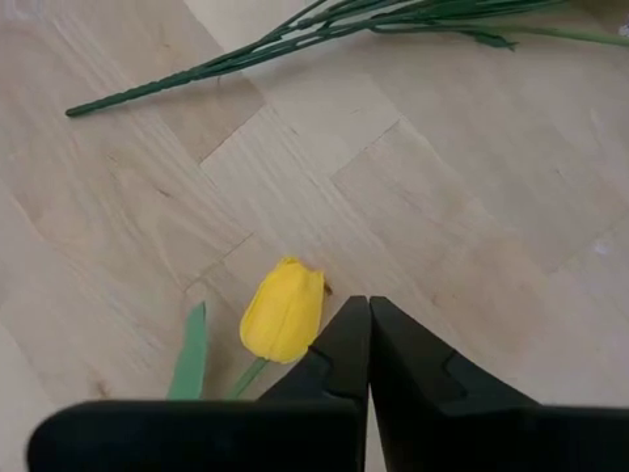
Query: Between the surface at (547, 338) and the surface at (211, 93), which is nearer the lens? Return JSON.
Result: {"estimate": "surface at (547, 338)"}
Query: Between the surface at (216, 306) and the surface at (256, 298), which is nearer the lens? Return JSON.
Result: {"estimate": "surface at (256, 298)"}
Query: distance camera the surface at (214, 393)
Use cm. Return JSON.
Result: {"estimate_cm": 21.0}
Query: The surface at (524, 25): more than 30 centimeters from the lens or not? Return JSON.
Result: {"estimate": false}
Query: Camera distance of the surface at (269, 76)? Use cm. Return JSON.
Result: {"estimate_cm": 21.6}
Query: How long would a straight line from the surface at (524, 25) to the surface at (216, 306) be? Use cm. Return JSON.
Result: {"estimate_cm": 20.0}
